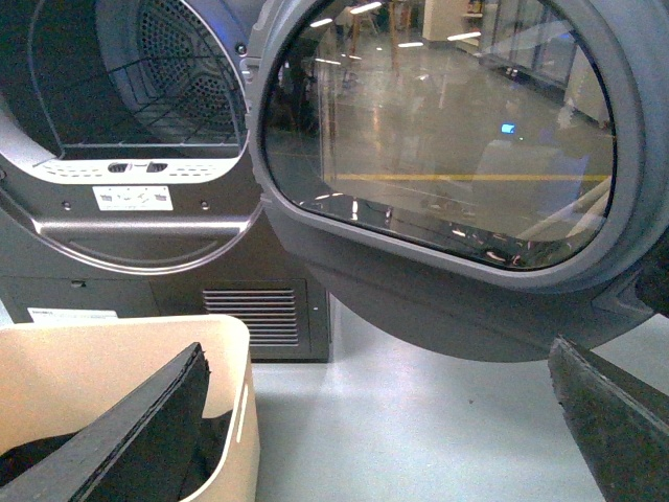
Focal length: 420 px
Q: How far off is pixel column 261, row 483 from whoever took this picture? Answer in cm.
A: 61.5 cm
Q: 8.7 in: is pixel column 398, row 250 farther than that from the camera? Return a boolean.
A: true
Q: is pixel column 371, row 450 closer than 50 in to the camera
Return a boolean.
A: true
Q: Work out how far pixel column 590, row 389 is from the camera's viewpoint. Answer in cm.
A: 8.5 cm
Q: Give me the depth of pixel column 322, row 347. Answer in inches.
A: 31.2 in
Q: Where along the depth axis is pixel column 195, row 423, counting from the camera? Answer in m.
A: 0.092 m
